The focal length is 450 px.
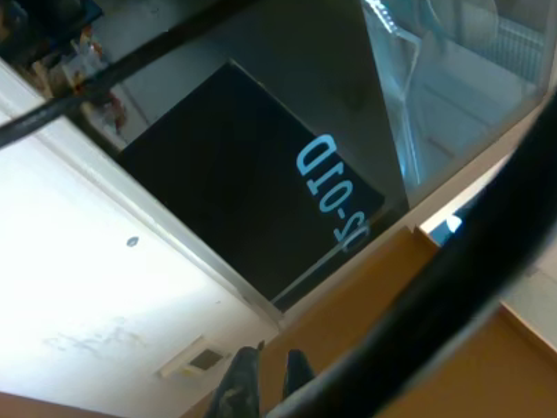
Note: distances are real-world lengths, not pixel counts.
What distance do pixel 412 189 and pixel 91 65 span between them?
0.810 metres

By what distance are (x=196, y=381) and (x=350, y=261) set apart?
1.550ft

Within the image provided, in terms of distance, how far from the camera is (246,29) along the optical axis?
623 mm

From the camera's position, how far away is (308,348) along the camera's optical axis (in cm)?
108.6

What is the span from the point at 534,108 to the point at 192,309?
98.7 cm

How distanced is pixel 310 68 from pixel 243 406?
0.701 meters

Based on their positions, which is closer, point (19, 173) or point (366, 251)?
point (19, 173)

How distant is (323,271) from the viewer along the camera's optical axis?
1.126 meters

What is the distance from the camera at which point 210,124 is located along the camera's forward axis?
2.225ft

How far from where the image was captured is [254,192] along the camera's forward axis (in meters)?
0.818

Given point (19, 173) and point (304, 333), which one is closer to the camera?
point (19, 173)

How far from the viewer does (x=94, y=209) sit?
0.597 meters

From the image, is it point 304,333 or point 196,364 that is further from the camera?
point 304,333

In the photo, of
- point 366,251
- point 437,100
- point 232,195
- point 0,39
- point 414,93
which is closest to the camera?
point 0,39

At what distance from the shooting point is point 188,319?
86.8 cm

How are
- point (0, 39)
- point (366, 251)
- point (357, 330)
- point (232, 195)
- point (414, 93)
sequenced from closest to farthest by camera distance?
point (0, 39), point (232, 195), point (414, 93), point (357, 330), point (366, 251)

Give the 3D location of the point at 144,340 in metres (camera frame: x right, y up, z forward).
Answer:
(-0.252, -0.245, 0.834)

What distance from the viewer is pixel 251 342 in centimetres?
107.4

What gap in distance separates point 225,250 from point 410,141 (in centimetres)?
46.4

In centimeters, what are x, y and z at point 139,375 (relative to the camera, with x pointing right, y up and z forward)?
(-28.1, -33.9, 90.2)

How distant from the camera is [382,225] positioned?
1.138m

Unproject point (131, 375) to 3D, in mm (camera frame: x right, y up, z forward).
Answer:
(-293, -333, 887)

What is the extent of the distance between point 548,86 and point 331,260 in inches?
27.45
